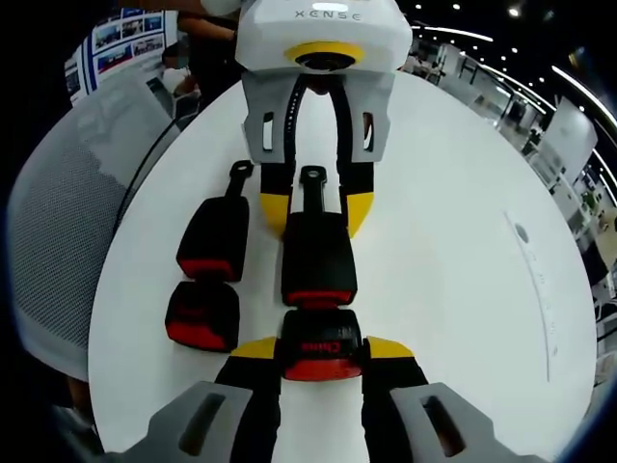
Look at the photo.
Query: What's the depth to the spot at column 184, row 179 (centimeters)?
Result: 22.3
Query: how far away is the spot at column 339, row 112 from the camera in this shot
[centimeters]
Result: 11.9
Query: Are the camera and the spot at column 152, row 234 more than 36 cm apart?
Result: nope
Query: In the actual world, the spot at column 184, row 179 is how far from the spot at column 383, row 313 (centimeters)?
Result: 27.6
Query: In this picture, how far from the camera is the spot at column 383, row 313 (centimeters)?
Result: 15.2
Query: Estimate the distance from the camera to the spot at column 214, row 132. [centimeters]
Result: 29.2
